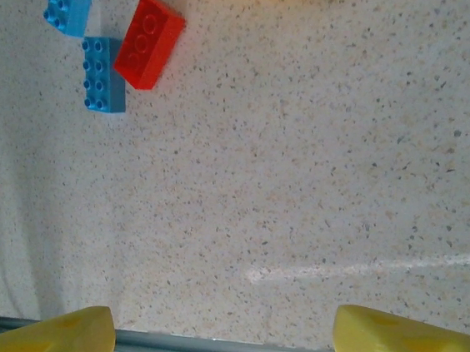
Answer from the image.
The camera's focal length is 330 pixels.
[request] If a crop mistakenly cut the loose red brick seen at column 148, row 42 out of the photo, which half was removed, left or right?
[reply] Left
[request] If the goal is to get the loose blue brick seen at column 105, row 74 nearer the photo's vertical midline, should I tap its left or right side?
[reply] Left
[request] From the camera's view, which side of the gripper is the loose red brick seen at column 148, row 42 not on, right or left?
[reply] Right
